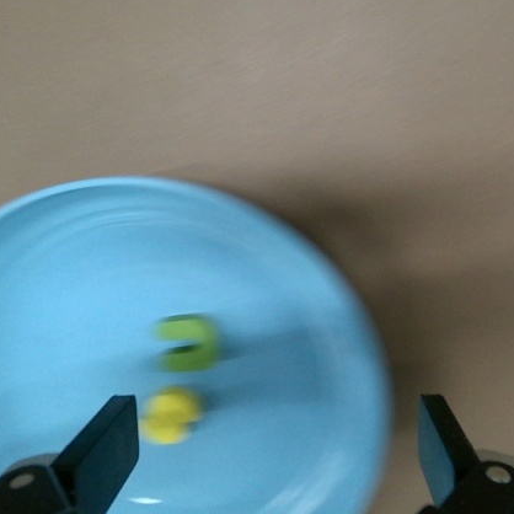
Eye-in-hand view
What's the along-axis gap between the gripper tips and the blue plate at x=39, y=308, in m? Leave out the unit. 0.043
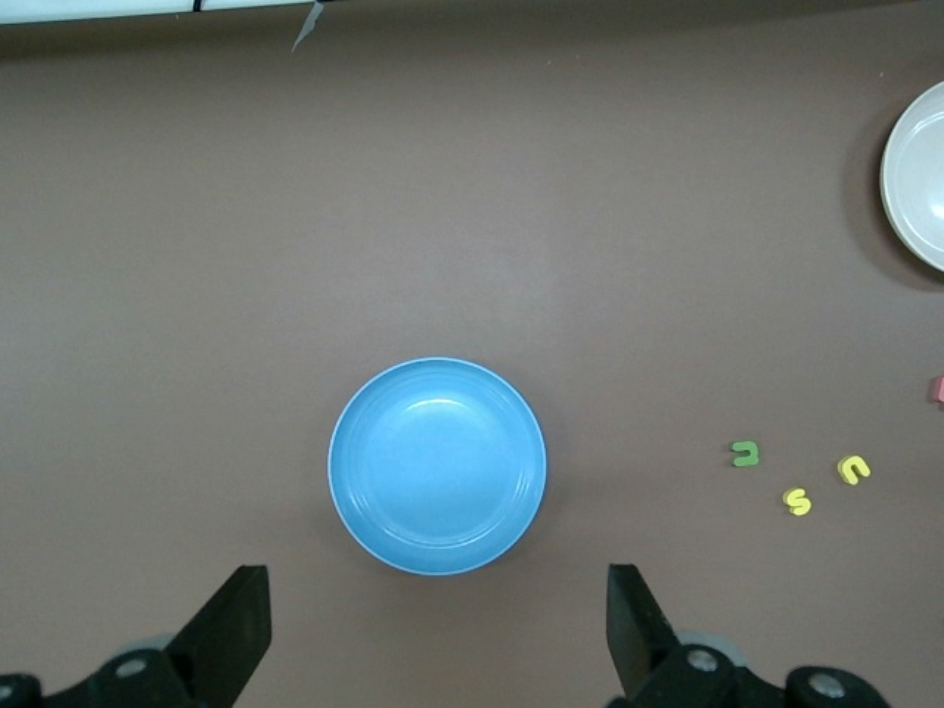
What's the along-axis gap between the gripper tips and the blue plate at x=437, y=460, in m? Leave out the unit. 0.370
